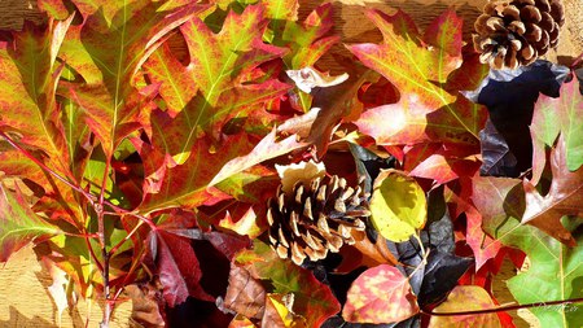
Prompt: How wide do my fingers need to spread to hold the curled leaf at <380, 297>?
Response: 40 millimetres.

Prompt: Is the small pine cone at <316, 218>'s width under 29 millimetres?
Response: No.

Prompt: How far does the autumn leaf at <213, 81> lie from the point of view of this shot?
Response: 679 millimetres.

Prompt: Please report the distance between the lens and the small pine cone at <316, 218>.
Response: 660 millimetres.

